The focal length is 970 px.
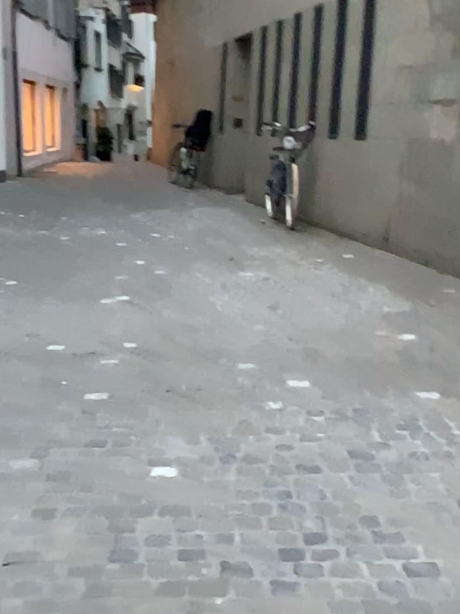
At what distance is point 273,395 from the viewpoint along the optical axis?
426 cm

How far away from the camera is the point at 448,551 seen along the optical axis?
2818 millimetres

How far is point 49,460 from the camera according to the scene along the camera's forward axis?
3575 millimetres

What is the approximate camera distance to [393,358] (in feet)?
15.6

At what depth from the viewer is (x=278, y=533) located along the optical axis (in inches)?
116

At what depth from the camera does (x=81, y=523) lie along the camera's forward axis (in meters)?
3.03

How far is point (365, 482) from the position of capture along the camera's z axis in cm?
333
